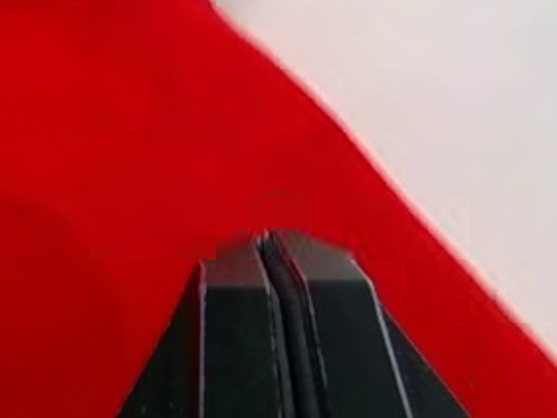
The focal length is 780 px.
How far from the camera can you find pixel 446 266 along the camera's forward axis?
124mm

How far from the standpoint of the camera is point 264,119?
0.138 meters

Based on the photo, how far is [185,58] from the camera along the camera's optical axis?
0.144 m

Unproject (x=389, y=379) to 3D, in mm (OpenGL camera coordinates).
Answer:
(9, -14, -65)

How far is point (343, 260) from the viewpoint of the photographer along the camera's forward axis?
8.1 cm

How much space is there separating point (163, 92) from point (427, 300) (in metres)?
0.058

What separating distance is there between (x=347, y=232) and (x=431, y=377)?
0.054 m

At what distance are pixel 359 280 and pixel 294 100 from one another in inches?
2.96

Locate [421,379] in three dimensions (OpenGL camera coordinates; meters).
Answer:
(0.012, -0.014, -0.067)

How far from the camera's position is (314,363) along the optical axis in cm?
6.6

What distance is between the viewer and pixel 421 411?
0.063 m

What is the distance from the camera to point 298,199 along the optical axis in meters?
0.125

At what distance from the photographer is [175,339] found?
0.070 m

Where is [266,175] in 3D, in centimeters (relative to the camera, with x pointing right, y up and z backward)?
(-0.2, 0.5, -12.8)

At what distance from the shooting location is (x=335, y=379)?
0.211 feet
